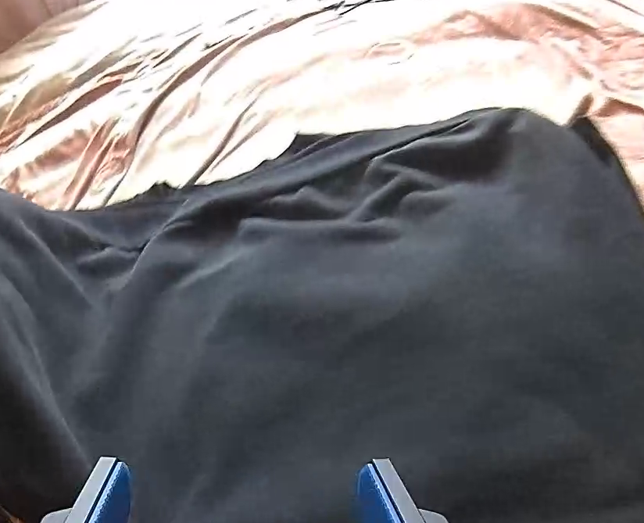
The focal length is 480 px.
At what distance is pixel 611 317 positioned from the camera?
0.185m

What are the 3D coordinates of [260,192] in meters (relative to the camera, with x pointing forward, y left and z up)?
(0.305, 0.037, 0.043)

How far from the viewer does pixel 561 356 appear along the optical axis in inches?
7.07

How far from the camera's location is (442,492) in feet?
0.513

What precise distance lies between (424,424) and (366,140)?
7.93 inches

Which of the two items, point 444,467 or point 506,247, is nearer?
point 444,467

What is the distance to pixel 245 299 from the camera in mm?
237

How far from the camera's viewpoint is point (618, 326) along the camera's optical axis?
0.182 m

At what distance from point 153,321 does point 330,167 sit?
0.465ft

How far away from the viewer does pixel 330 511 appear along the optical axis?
160mm

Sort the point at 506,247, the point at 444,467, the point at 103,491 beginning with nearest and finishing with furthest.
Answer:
the point at 103,491
the point at 444,467
the point at 506,247

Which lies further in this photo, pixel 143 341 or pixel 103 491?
pixel 143 341

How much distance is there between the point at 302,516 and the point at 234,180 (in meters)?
0.235

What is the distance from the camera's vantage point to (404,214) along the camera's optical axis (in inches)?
10.24

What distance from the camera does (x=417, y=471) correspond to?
16.4cm

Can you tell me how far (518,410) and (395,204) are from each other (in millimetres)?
134

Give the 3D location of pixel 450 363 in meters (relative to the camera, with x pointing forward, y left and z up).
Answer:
(0.192, -0.052, -0.039)
